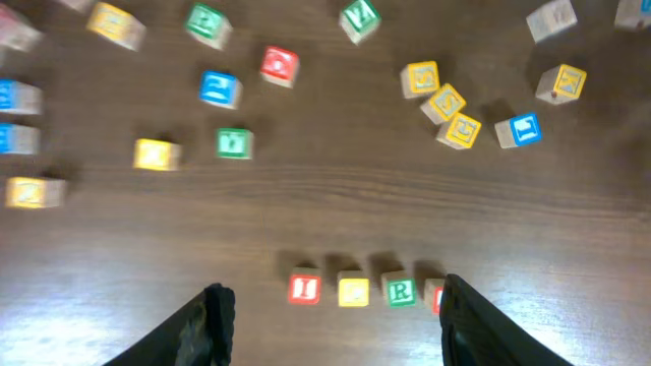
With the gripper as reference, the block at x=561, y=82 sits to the right.
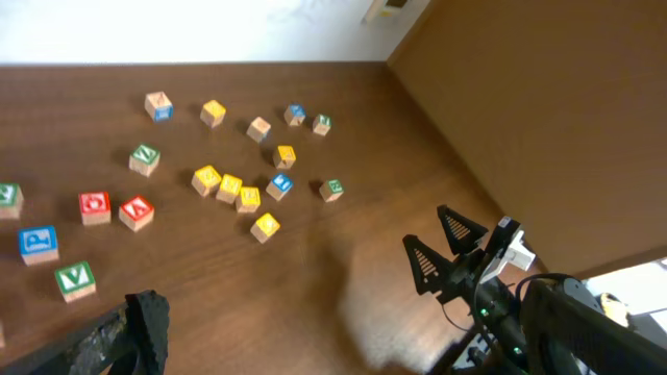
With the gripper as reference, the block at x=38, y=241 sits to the left.
